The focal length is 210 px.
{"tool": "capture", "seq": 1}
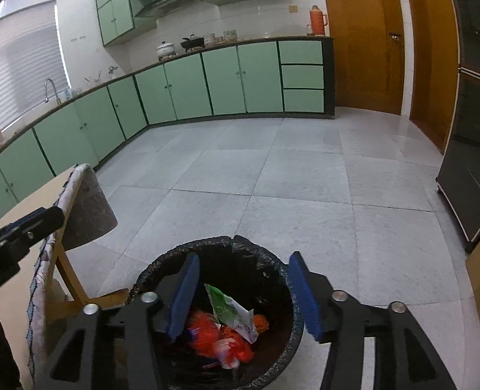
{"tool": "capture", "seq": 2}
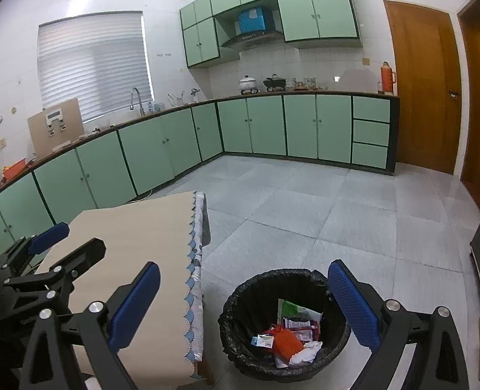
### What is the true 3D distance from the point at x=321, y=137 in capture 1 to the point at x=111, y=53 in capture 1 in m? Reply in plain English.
Straight-line distance, the point at x=321, y=137 in capture 1 to the point at x=111, y=53 in capture 1: 2.92m.

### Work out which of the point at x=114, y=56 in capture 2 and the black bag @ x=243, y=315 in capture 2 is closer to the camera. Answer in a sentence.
Comparing the point at x=114, y=56 in capture 2 and the black bag @ x=243, y=315 in capture 2, the smaller distance from the camera belongs to the black bag @ x=243, y=315 in capture 2.

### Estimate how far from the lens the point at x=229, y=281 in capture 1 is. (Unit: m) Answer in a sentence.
From where the picture was taken, the point at x=229, y=281 in capture 1 is about 0.44m away.

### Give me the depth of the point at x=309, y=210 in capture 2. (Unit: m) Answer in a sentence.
The point at x=309, y=210 in capture 2 appears at a camera distance of 1.40m.

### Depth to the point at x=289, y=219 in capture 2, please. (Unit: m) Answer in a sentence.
The camera's distance to the point at x=289, y=219 in capture 2 comes out to 1.34m.

